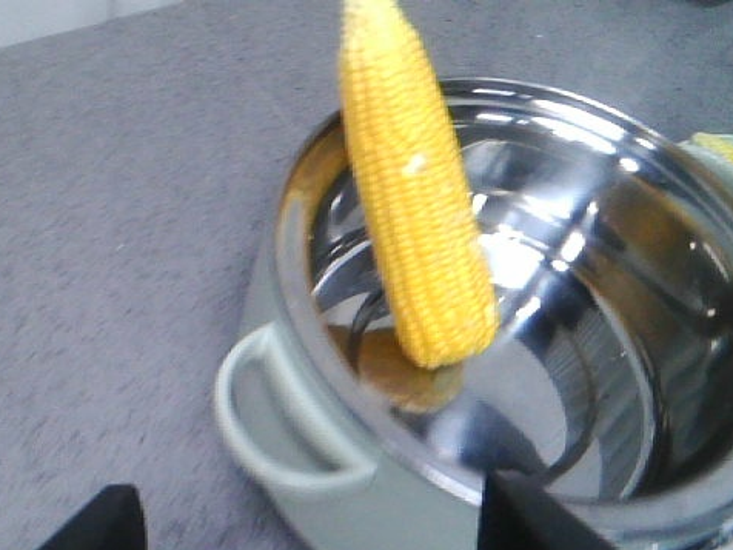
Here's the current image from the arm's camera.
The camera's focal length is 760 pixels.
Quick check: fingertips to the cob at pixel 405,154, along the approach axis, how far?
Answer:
Something like 23.4 cm.
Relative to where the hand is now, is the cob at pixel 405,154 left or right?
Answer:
Confirmed: right.
